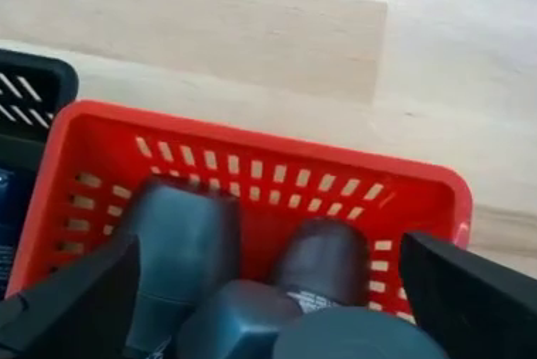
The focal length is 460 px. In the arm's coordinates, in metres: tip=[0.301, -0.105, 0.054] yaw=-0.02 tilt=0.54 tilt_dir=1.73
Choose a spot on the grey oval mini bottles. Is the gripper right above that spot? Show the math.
Grey oval mini bottles: pixel (190, 246)
Going straight down, the gripper lands at: (283, 258)
Gap right in the picture ≈ -0.026 m
Gap up in the picture ≈ 0.003 m
Picture right, in the arm's axes = (cos(yaw), sin(yaw)) = (cos(-0.02), sin(-0.02)) = (1.000, -0.020)
Picture up, in the arm's axes = (-sin(yaw), cos(yaw)) = (0.020, 1.000)
Move = gap right × picture right + gap up × picture up = -0.026 × (1.000, -0.020) + 0.003 × (0.020, 1.000) = (-0.026, 0.004) m
Goal = tip + move = (0.301, -0.105) + (-0.026, 0.004) = (0.275, -0.101) m
Distance to move = √((-0.026)² + 0.004²) = 0.026 m
Lined up (within 0.02 m)? 0.026 ≥ 0.02, so no
